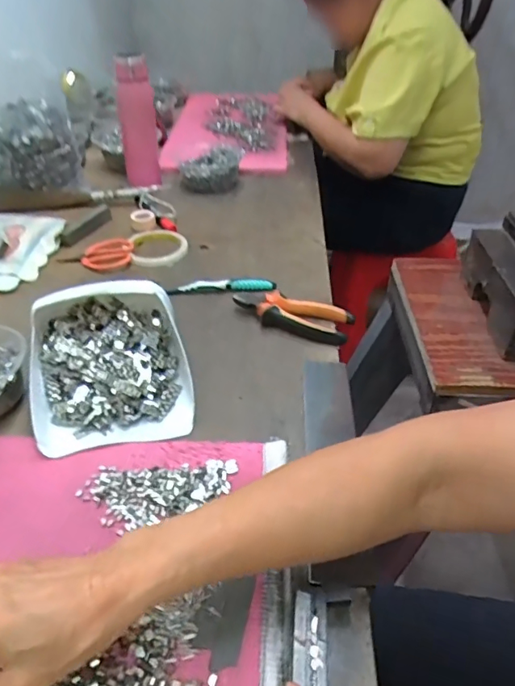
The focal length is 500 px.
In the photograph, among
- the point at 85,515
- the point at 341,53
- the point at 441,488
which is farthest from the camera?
the point at 341,53

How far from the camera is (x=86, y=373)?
1.639ft

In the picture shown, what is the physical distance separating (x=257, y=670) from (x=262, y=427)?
0.22 meters

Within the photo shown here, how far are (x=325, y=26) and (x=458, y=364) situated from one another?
1191 mm

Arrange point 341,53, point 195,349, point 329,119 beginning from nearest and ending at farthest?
point 195,349, point 329,119, point 341,53

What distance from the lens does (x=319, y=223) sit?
828 millimetres

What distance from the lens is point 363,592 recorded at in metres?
0.38

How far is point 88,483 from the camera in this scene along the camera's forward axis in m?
0.44

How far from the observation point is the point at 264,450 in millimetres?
465

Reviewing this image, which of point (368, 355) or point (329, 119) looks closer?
point (368, 355)

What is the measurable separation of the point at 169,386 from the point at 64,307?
14.2cm

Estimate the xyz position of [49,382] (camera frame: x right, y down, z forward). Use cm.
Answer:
(-21.0, 4.0, 50.8)

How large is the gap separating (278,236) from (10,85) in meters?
0.51

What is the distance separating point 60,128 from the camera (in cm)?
85.6

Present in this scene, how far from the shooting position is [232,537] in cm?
31.5

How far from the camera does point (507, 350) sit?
62.1 centimetres

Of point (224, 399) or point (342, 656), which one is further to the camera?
point (224, 399)

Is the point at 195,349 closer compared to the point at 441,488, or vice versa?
the point at 441,488

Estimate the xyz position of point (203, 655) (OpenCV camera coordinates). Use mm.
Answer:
(-36, 209, 336)

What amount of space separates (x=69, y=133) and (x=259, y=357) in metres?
0.59

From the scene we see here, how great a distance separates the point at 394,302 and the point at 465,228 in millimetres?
1515

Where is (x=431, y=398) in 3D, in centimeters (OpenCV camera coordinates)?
(21.7, 6.9, 62.8)

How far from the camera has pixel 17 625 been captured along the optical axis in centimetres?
27.3
